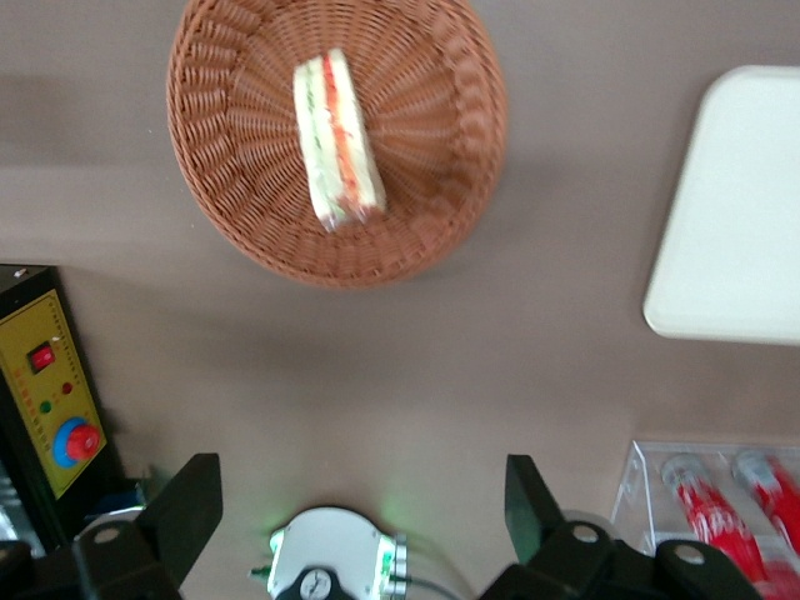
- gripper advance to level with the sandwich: 248 mm
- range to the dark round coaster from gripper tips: no dark round coaster visible
